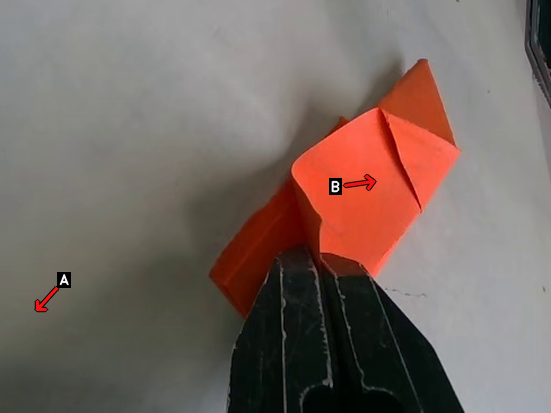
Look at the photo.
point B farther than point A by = 57 millimetres
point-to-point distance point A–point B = 91 millimetres
